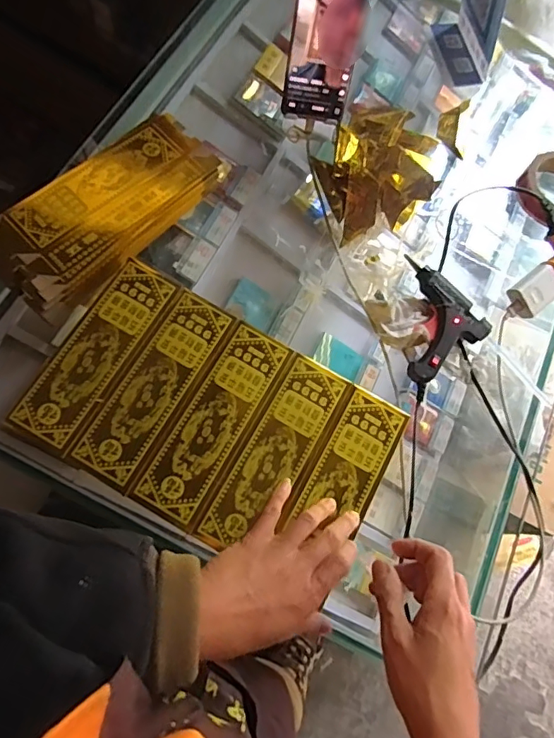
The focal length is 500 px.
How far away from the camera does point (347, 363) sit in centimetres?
68.8

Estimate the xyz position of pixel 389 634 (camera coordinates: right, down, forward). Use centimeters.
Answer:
(8.0, 18.8, 37.1)

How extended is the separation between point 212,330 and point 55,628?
10.98 inches

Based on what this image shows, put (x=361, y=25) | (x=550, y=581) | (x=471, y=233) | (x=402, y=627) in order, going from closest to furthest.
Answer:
(x=402, y=627) < (x=361, y=25) < (x=471, y=233) < (x=550, y=581)

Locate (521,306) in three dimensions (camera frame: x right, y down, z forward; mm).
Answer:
(276, -71, 565)

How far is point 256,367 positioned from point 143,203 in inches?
8.57

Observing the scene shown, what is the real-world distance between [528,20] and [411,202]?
0.36 meters

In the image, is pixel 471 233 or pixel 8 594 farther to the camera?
pixel 471 233

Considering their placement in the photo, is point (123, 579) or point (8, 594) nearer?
point (8, 594)

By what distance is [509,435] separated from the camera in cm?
53.5

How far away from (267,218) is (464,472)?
46.0 cm

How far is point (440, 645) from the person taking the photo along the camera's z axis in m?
0.35

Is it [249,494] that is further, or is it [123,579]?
[249,494]

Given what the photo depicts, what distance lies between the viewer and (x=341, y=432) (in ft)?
1.59

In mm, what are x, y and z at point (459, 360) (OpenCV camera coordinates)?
(200, -11, 551)

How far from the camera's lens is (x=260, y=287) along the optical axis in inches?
25.98

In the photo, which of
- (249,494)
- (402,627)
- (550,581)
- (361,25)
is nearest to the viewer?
(402,627)

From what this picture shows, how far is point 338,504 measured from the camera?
0.47m

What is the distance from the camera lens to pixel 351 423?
0.49 metres

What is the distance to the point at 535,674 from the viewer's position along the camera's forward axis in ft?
4.05

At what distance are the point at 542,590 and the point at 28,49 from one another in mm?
1955

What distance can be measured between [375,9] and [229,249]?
519mm

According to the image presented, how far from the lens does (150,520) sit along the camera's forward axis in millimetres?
553
